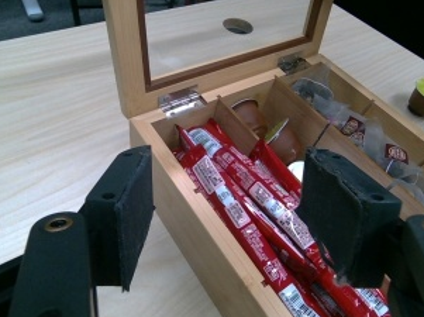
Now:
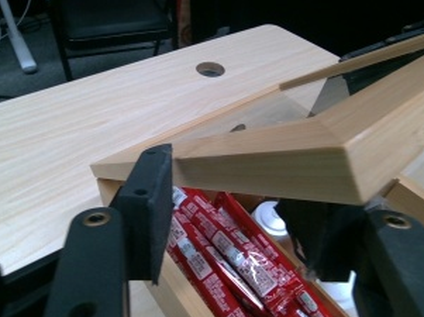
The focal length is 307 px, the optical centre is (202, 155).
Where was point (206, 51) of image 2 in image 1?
[231, 7]
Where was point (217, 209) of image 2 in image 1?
[254, 161]
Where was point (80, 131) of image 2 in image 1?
[102, 76]
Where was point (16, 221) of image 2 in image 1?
[36, 160]
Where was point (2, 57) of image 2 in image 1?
[6, 1]
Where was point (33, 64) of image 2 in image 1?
[39, 11]
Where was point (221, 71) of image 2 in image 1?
[249, 29]
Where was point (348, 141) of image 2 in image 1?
moved
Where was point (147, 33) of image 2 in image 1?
out of view
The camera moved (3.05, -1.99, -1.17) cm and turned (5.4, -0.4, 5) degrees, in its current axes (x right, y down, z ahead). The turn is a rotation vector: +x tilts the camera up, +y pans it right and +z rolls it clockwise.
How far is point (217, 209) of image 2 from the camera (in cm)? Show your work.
In image 1: (254, 161)
Lens distortion: small
Without the rotation = (254, 161) rotated by (-5.4, 0.4, -5) degrees = (258, 185)
Shift in x = 258 - 217 = 41 px
Pixels from centre = 258 - 202 = 56 px
Depth = (focal length * move right - pixels from centre * move ahead) / shift = (307 * 3.05 - 56 * (-1.17)) / 41 = (936.35 - (-65.52)) / 41 = 1001.87 / 41 = 24.4 cm
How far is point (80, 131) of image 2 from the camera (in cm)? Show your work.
In image 1: (102, 76)
Lens distortion: small
Without the rotation = (102, 76) rotated by (-5.4, 0.4, -5) degrees = (101, 115)
Shift in x = 101 - 80 = 21 px
Pixels from centre = 101 - 202 = -101 px
Depth = (focal length * move right - pixels from centre * move ahead) / shift = (307 * 3.05 - (-101) * (-1.17)) / 21 = (936.35 - 118.17) / 21 = 818.18 / 21 = 39.0 cm
